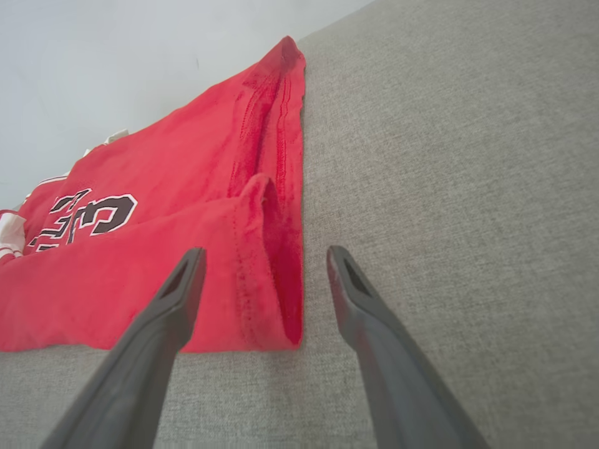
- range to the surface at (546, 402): 3.4 inches.
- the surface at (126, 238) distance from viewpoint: 7.1 inches.
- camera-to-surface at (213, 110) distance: 11.1 inches.
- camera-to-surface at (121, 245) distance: 7.1 inches.
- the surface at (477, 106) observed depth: 6.2 inches.
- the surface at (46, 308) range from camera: 7.7 inches.
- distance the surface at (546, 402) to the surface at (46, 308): 10.8 inches.
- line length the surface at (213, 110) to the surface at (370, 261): 8.8 inches.
